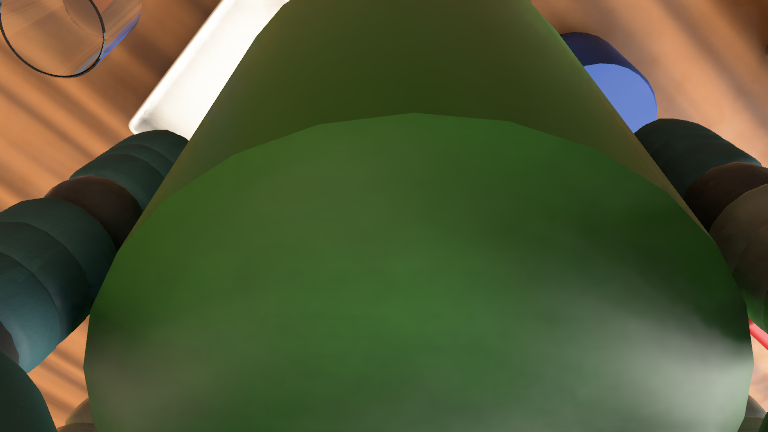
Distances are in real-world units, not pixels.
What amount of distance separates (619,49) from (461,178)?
0.52 metres

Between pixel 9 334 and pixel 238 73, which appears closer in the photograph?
pixel 9 334

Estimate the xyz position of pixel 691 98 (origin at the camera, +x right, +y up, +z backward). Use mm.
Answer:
(256, 98, -553)

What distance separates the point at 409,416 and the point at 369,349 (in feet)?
0.04

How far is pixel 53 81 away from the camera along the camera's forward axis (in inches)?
21.72

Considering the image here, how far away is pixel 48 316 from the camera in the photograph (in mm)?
81

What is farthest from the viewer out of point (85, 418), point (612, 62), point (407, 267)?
point (612, 62)

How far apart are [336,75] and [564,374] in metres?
0.04

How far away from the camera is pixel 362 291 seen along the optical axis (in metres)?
0.07

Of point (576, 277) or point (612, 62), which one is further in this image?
point (612, 62)

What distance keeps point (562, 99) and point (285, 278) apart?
0.128 feet

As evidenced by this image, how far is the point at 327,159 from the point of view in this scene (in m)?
0.07

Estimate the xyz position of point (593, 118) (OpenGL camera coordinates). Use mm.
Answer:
(25, 12, -80)

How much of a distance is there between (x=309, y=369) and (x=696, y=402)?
46mm

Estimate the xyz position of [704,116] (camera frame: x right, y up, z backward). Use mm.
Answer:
(270, 84, -560)

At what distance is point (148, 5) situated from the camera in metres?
0.52

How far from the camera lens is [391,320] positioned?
0.07 metres

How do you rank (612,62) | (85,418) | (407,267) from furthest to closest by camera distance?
(612,62) → (85,418) → (407,267)

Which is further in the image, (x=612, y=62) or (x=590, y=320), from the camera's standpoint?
(x=612, y=62)

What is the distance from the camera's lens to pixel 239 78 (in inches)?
4.15

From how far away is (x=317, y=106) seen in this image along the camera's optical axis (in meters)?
0.07

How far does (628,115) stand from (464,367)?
44.3cm

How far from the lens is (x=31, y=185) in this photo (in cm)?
60.0
